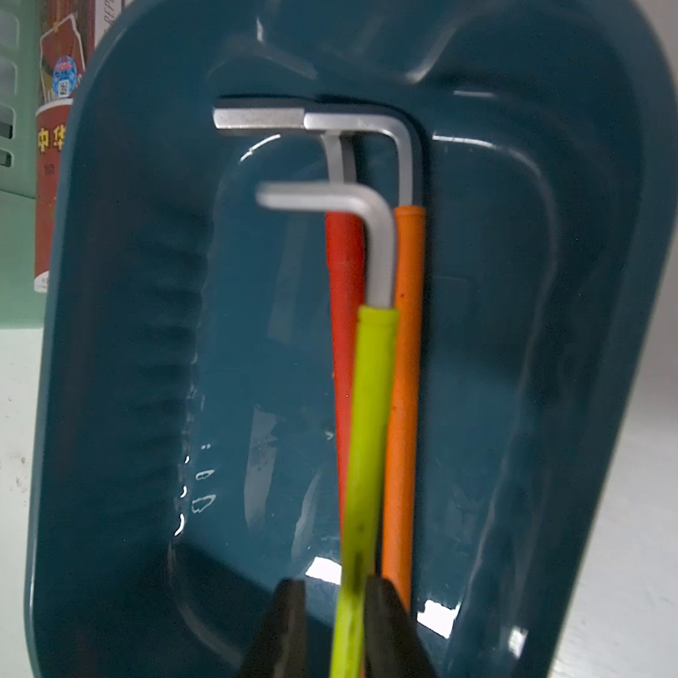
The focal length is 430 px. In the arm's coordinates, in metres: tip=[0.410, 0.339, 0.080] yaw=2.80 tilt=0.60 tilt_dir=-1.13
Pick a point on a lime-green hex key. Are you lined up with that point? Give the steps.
Lime-green hex key: at (372, 400)
Where the gripper would land if it went straight down: (404, 501)
Offset right in the picture ≈ 0.012 m, ignoring height (the point only appears left of the landing spot because of the viewpoint)
Offset up in the picture ≈ 0.044 m
Picture right, in the arm's axes = (cos(yaw), sin(yaw)) = (cos(2.80), sin(2.80)) = (-0.942, 0.335)
Picture up, in the arm's axes = (-sin(yaw), cos(yaw)) = (-0.335, -0.942)
Move = offset right * picture right + offset up * picture up = 0.012 * (-0.942, 0.335) + 0.044 * (-0.335, -0.942) = (-0.026, -0.037) m
Target = tip + move = (0.410, 0.339) + (-0.026, -0.037) = (0.384, 0.302) m
Length of the move = sqrt((-0.026)^2 + (-0.037)^2) = 0.045 m
Lined up (within 0.02 m)? 0.045 >= 0.02, so no
